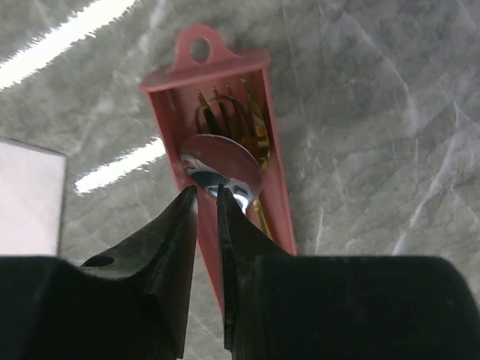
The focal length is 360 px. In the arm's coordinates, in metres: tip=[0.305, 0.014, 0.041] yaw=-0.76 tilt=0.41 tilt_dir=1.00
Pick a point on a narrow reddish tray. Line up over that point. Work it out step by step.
Narrow reddish tray: pixel (223, 61)
Spot straight below the gripper: (207, 186)
Offset right in the image ≈ 0.006 m
Offset up in the image ≈ 0.051 m
Image right, in the arm's axes = (cos(yaw), sin(yaw)) = (cos(-0.76), sin(-0.76)) = (0.725, -0.689)
Image up, in the arm's axes = (-sin(yaw), cos(yaw)) = (0.689, 0.725)
Move = offset right × image right + offset up × image up = 0.006 × (0.725, -0.689) + 0.051 × (0.689, 0.725) = (0.039, 0.033) m
Target = tip + move = (0.305, 0.014) + (0.039, 0.033) = (0.344, 0.047) m
Length of the move = √(0.039² + 0.033²) = 0.051 m
Already lined up (within 0.02 m)? 0.051 ≥ 0.02, so no
